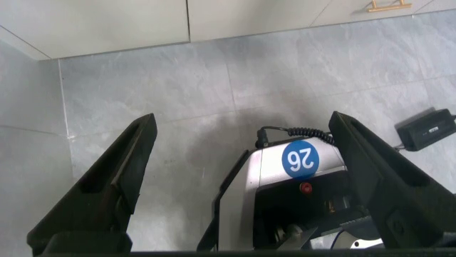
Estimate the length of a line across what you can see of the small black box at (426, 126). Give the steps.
Actual size ≈ 10.3 cm
Endpoints: (422, 117), (434, 142)
Apparent size = √((434 − 422)² + (142 − 117)²) = 28 px
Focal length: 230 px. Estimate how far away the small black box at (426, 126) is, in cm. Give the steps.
Depth = focal length × actual size ÷ apparent size = 230 × 10.3 ÷ 28 = 84.6 cm
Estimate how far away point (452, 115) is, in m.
0.88
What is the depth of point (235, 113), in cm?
83.0
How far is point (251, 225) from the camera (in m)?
0.56
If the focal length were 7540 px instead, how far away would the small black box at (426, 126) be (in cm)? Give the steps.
Depth = focal length × actual size ÷ apparent size = 7540 × 10.3 ÷ 28 = 2773.6 cm
